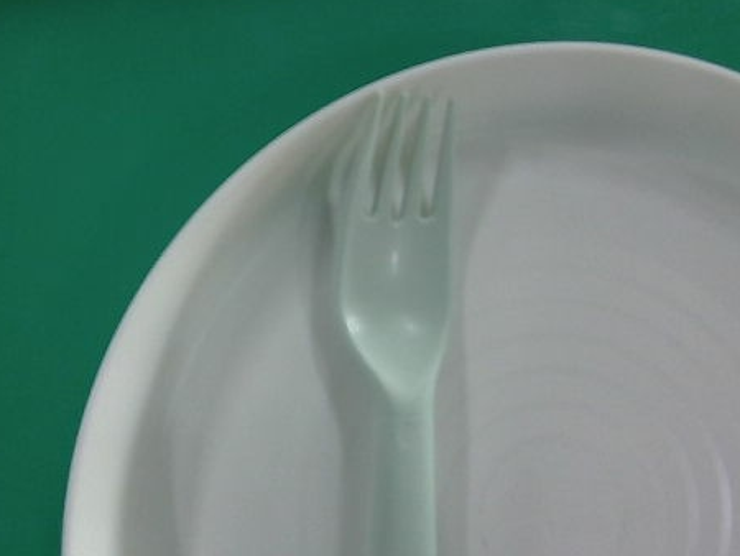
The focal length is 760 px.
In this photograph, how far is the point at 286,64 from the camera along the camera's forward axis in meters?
0.161

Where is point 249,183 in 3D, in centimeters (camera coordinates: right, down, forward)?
(-2.2, -1.8, 14.1)

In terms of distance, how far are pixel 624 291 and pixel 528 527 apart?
0.174 ft

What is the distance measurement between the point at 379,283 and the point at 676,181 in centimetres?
6.7

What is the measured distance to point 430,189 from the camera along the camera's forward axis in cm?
15.6

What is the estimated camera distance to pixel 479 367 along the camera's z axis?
0.161 meters

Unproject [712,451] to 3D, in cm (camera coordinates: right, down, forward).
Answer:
(7.2, 3.7, 16.6)

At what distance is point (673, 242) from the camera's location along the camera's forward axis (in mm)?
165

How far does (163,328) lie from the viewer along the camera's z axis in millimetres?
143

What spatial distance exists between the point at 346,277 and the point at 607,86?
0.213 ft

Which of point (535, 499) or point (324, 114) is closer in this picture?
point (324, 114)

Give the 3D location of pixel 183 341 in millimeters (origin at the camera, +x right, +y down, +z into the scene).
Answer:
(-36, 12, 147)

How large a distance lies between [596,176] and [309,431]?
80mm

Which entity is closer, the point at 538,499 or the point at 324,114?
the point at 324,114

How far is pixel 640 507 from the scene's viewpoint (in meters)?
0.164

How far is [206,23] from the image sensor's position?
0.160 m

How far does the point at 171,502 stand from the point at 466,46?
0.112 m

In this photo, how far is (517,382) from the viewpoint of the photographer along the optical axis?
16.2 centimetres

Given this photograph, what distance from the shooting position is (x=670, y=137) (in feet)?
0.525

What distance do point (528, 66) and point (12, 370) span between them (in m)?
0.121
